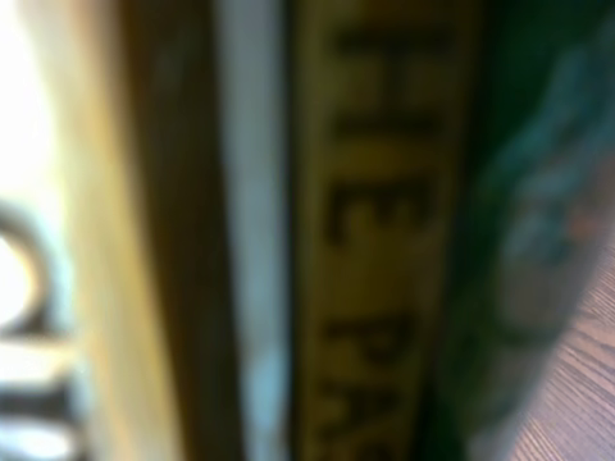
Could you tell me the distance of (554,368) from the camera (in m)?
0.43

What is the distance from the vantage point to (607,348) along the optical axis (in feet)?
1.30

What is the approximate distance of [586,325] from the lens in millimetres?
416

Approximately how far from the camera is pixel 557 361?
0.43 meters

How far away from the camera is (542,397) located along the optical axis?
43.6 centimetres
